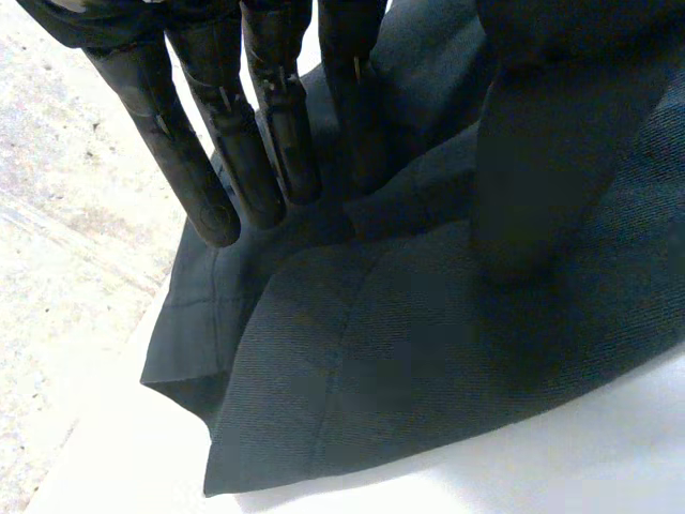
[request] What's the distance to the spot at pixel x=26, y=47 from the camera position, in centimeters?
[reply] about 48.0 cm
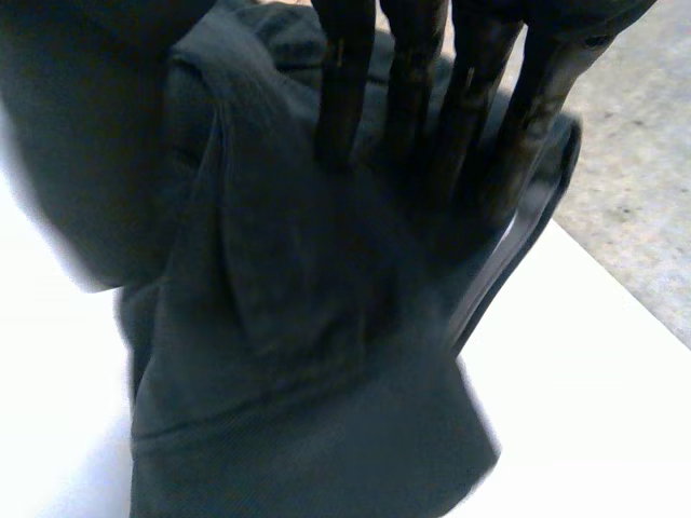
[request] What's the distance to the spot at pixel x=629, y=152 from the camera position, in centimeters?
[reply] about 57.7 cm
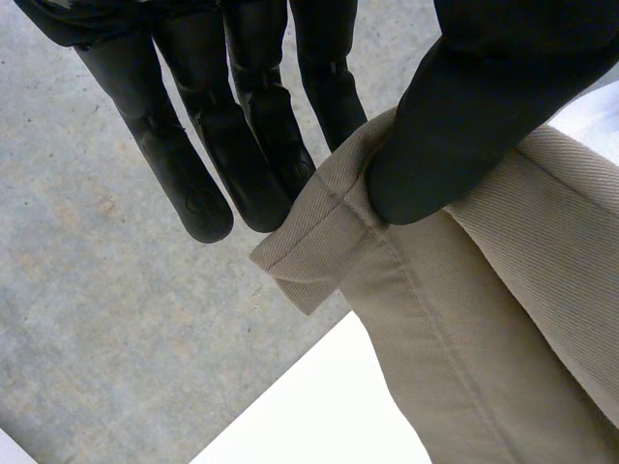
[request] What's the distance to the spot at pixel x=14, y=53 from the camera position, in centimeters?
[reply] about 58.3 cm
